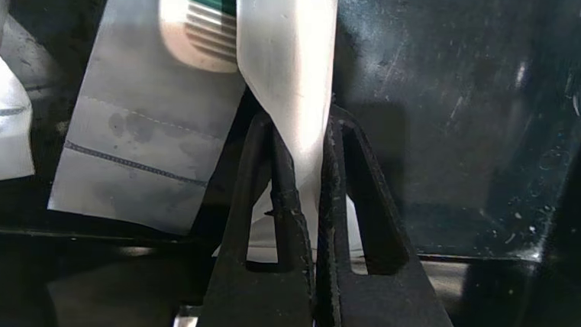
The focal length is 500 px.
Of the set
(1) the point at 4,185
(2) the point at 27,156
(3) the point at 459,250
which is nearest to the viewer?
(2) the point at 27,156

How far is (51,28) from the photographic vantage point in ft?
0.403

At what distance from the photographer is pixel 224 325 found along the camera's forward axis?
0.075 meters

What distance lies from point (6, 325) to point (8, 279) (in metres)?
0.017

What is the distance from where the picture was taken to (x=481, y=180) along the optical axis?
0.158m

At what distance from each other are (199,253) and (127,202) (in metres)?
0.025

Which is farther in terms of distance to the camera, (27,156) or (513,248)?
(513,248)

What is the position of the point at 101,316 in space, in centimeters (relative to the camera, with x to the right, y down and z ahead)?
(-4.3, 3.5, 11.3)

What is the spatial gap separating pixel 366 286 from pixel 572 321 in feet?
0.300

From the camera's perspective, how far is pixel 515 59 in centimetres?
14.7

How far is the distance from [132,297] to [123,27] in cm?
6.8

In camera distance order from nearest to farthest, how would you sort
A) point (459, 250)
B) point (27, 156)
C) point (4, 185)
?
1. point (27, 156)
2. point (4, 185)
3. point (459, 250)

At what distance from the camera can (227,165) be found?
0.454 feet

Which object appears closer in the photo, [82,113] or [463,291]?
[82,113]

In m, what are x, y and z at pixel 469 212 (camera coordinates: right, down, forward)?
(0.056, 0.015, 0.161)

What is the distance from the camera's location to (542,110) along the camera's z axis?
0.153 meters

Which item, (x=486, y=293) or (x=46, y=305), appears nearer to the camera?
(x=46, y=305)

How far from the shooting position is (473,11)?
140 millimetres

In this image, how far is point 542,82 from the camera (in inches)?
5.91

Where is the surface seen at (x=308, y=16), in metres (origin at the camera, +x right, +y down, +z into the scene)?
(0.004, -0.032, 0.107)

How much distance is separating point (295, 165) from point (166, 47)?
1.83 inches

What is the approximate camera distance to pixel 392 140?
0.149 metres

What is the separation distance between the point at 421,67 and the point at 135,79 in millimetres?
79
